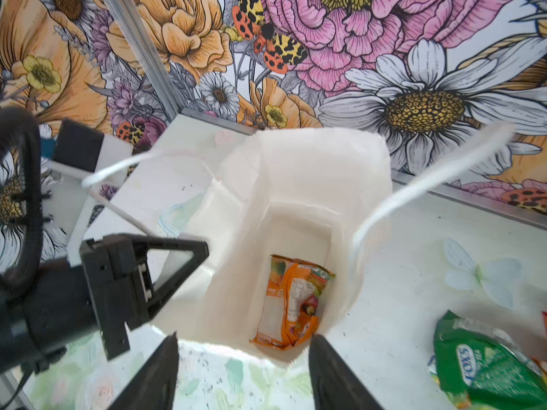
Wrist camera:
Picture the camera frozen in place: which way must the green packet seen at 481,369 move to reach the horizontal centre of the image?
left
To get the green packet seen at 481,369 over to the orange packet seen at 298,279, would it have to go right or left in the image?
left
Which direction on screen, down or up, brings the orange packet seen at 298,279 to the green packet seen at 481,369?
down
